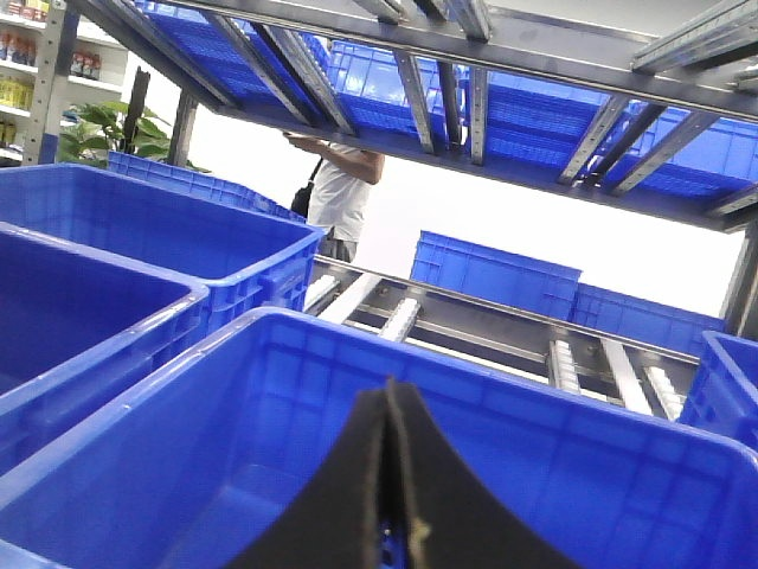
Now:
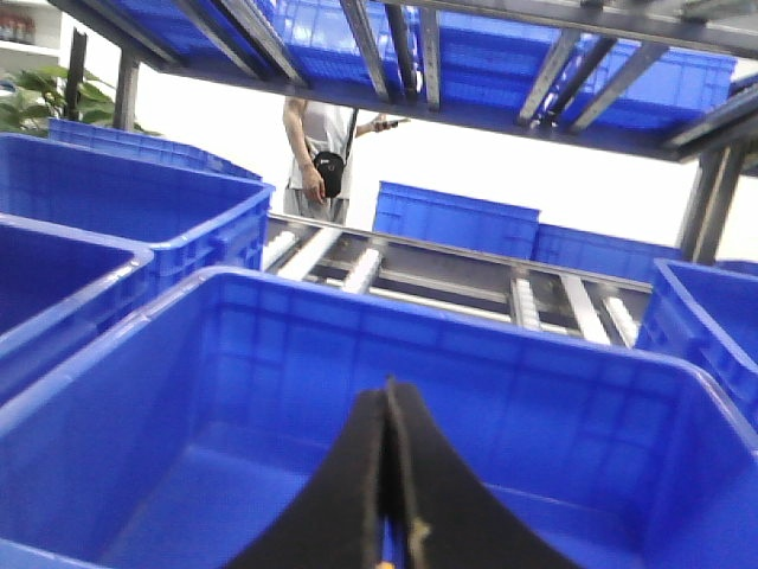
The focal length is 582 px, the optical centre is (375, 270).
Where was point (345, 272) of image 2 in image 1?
[383, 319]
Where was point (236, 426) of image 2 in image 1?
[271, 468]
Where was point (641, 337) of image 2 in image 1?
[686, 411]
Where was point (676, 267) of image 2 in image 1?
[725, 340]
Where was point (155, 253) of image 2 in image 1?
[210, 289]
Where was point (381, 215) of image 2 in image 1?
[420, 264]
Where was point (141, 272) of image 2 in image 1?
[196, 307]
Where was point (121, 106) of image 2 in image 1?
[176, 142]
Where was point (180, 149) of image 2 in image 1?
[230, 188]
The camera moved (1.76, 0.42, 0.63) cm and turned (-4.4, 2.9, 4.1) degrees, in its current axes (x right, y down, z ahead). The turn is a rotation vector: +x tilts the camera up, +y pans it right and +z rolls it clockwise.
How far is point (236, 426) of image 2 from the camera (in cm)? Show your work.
In image 1: (271, 468)
Lens distortion: small
With the camera's turn undone = (271, 468) rotated by (4.4, -2.9, -4.1) degrees = (256, 429)
Parallax in x = 256 - 236 = 20 px
Pixels from centre = 256 - 375 = -119 px
Depth = (focal length * move right - pixels from centre * move ahead) / parallax = (582 * 1.76 - (-119) * 0.63) / 20 = (1024.32 - (-74.97)) / 20 = 1099.29 / 20 = 55.0 cm
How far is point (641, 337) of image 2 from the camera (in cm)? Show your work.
In image 1: (686, 411)
Lens distortion: small
With the camera's turn undone = (686, 411) rotated by (4.4, -2.9, -4.1) degrees = (652, 341)
Parallax in x = 652 - 641 = 11 px
Pixels from centre = 652 - 375 = 277 px
Depth = (focal length * move right - pixels from centre * move ahead) / parallax = (582 * 1.76 - 277 * 0.63) / 11 = (1024.32 - 174.51) / 11 = 849.81 / 11 = 77.3 cm
